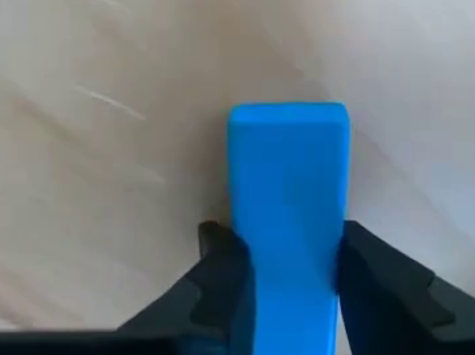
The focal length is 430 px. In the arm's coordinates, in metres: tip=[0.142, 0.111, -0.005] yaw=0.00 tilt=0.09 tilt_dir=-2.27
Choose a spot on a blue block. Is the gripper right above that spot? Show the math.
Blue block: at (287, 180)
Where the gripper would land: (302, 238)
Error right in the image ≈ -0.005 m
Error up in the image ≈ 0.024 m
Image right, in the arm's axes = (cos(yaw), sin(yaw)) = (cos(0.00), sin(0.00)) = (1.000, 0.000)
Image up, in the arm's axes = (-sin(yaw), cos(yaw)) = (0.000, 1.000)
Move = error right · image right + error up · image up = -0.005 · (1.000, 0.000) + 0.024 · (0.000, 1.000) = (-0.005, 0.024) m
Goal = tip + move = (0.142, 0.111) + (-0.005, 0.024) = (0.137, 0.135) m
Length of the move = √((-0.005)² + 0.024²) = 0.025 m
Lined up (within 0.02 m)? 0.025 ≥ 0.02, so no
